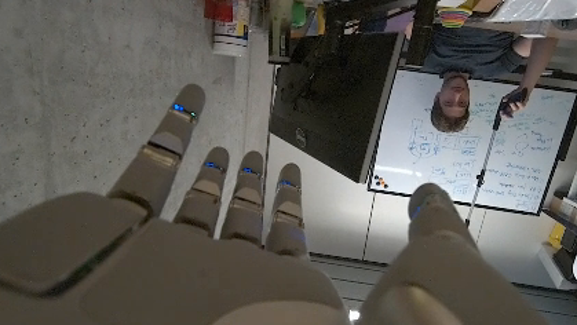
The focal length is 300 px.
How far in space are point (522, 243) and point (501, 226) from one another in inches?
8.61

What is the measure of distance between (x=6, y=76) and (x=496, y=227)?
2.82m

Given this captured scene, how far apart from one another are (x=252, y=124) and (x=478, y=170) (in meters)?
1.51

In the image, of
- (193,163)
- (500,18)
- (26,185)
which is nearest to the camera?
(26,185)

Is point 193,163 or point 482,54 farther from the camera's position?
point 482,54

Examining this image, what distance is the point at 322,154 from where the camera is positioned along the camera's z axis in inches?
37.78

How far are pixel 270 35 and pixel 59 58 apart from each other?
69.7 cm

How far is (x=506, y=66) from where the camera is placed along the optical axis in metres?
1.54

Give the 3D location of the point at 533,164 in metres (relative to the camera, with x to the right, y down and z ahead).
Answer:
(1.648, 0.015, 1.979)

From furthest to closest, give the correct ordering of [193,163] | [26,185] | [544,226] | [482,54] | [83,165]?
[544,226] → [482,54] → [193,163] → [83,165] → [26,185]

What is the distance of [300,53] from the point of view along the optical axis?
1.13 metres

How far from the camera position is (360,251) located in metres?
2.52

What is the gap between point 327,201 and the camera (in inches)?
97.52

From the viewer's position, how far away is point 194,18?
2.828 feet

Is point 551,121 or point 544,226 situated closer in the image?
point 551,121

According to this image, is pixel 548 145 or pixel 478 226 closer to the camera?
pixel 548 145

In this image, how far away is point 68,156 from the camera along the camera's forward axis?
47.5cm

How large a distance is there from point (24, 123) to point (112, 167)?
0.19 m

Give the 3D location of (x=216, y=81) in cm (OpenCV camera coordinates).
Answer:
(-25.1, -26.2, 110.0)

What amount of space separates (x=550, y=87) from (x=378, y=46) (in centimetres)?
178.9

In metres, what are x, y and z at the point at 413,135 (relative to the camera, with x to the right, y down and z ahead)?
(0.831, -0.162, 1.983)

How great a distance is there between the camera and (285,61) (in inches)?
41.48

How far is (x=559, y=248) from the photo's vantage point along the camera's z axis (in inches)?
85.46
